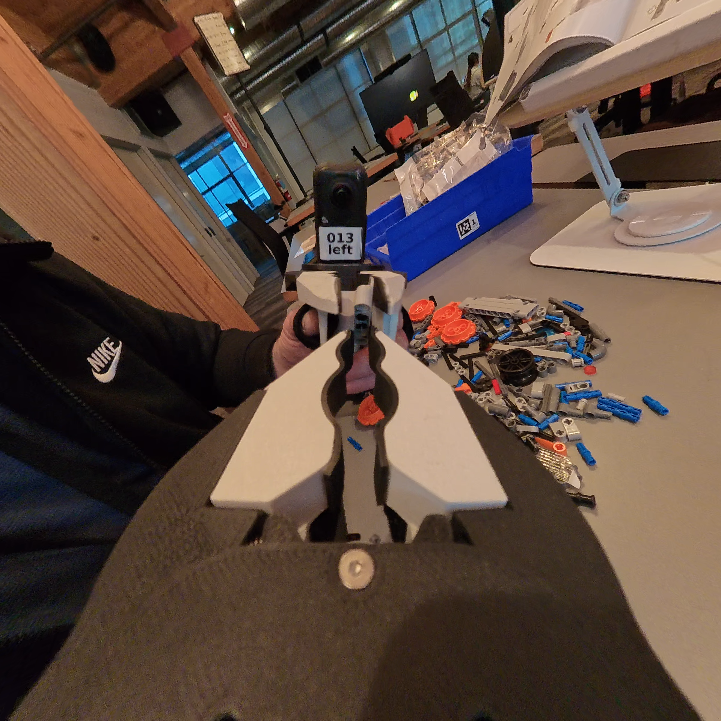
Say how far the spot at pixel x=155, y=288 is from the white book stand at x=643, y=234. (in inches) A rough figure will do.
32
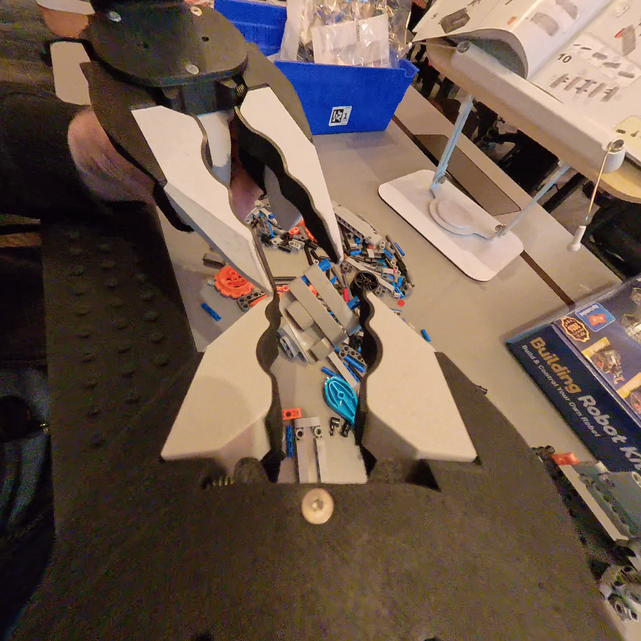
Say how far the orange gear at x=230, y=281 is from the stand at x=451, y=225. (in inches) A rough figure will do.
14
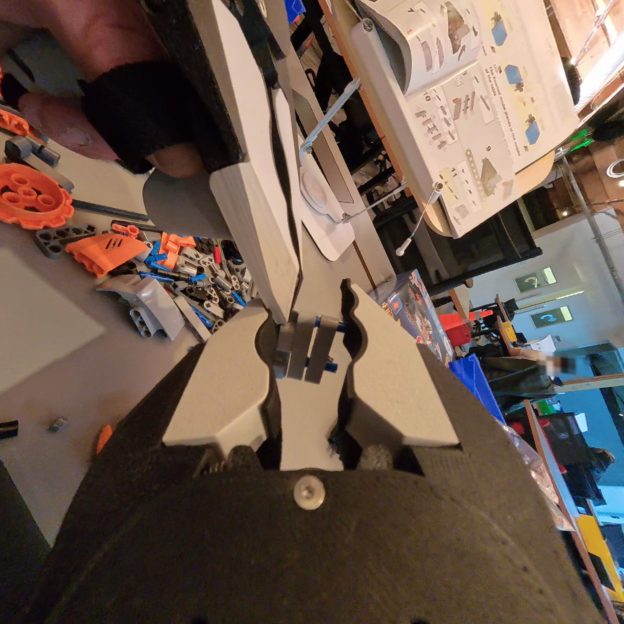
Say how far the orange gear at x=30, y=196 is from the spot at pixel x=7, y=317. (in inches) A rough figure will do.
3
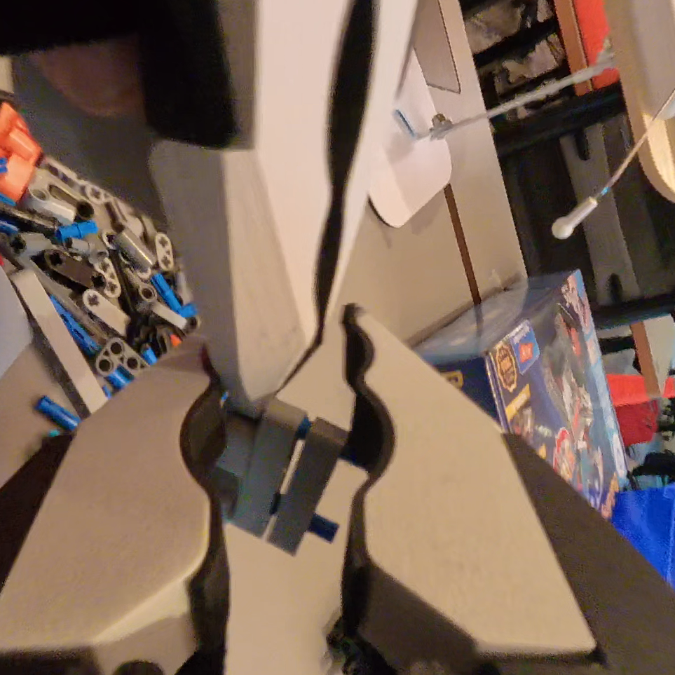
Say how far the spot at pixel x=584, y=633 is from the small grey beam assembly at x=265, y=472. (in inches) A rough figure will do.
3
